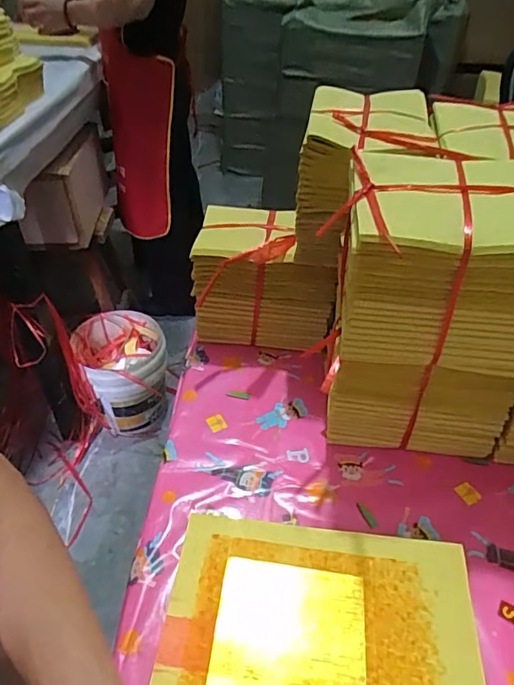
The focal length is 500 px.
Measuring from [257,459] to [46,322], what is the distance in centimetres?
90.2

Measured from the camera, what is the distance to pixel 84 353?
1.423 m

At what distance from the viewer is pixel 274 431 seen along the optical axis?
0.530 meters

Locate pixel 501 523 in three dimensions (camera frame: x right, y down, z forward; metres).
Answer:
(0.224, 0.166, 0.458)

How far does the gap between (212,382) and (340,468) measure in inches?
6.88

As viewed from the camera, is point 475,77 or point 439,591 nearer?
point 439,591

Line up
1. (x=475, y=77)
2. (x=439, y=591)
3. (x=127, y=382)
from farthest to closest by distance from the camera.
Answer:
(x=475, y=77), (x=127, y=382), (x=439, y=591)

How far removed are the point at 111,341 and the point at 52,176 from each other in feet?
1.558

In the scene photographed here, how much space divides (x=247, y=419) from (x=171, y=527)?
5.52 inches

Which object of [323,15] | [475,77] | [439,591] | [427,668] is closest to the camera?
[427,668]

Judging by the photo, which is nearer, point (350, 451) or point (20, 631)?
point (20, 631)

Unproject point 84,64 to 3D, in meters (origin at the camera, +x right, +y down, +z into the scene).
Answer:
(-0.451, -0.727, 1.308)

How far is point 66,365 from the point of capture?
126.3cm

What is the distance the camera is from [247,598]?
38.2cm

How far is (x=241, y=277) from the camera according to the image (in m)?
0.551

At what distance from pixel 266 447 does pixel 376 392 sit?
0.431 ft

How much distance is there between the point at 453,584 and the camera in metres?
0.394

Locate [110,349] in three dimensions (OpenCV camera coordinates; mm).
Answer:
(-422, 21, 1442)

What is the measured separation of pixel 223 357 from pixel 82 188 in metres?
1.108

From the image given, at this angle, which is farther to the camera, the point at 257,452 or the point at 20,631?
the point at 257,452

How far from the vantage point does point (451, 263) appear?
0.341 m

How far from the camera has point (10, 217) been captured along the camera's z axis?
92.8cm

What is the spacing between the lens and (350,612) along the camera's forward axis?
14.85 inches
